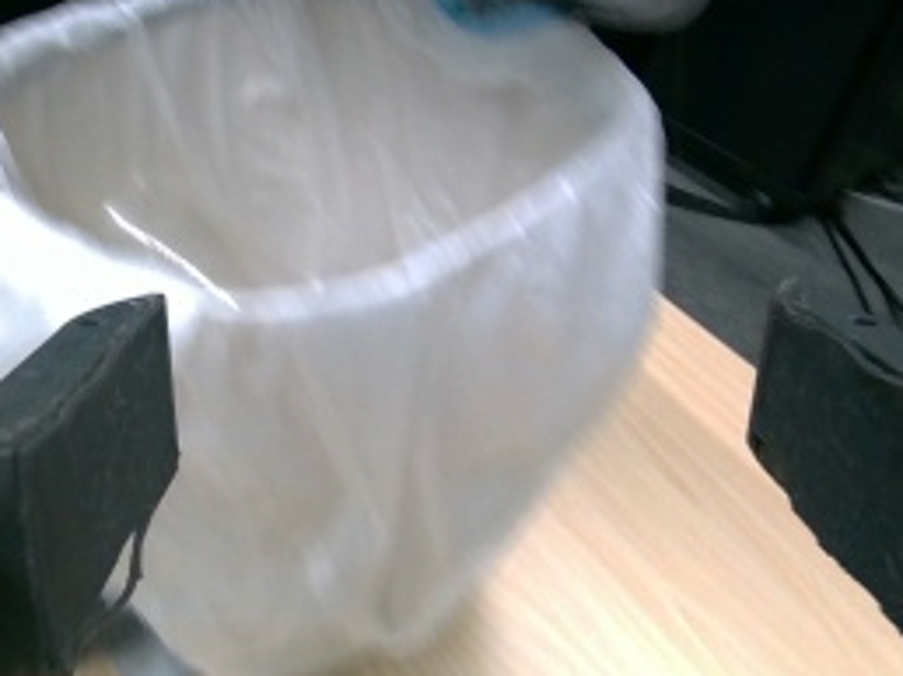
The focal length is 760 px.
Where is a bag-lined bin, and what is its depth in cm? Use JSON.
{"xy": [355, 390], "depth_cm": 18.5}
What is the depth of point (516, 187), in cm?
31.1
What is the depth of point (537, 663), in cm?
34.8
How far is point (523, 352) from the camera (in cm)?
21.2
